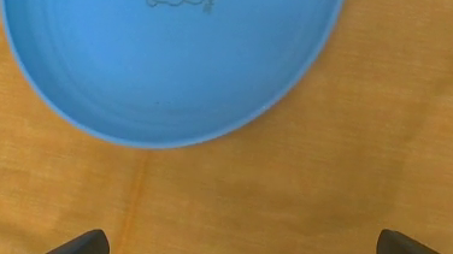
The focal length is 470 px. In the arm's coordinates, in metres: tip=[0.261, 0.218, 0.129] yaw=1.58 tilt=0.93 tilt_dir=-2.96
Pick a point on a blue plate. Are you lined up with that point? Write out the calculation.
Blue plate: at (174, 9)
Where the gripper would land if lowered straight down: (283, 220)
Offset right in the image: about -0.064 m
Offset up in the image: about 0.122 m
Image right, in the arm's axes = (cos(yaw), sin(yaw)) = (cos(1.58), sin(1.58)) = (-0.009, 1.000)
Image up, in the arm's axes = (-sin(yaw), cos(yaw)) = (-1.000, -0.009)
Move = offset right * image right + offset up * image up = -0.064 * (-0.009, 1.000) + 0.122 * (-1.000, -0.009) = (-0.121, -0.065) m
Goal = tip + move = (0.261, 0.218) + (-0.121, -0.065) = (0.140, 0.153) m
Distance to move = sqrt((-0.121)^2 + (-0.065)^2) = 0.137 m
Lined up (within 0.02 m)? 0.137 >= 0.02, so no
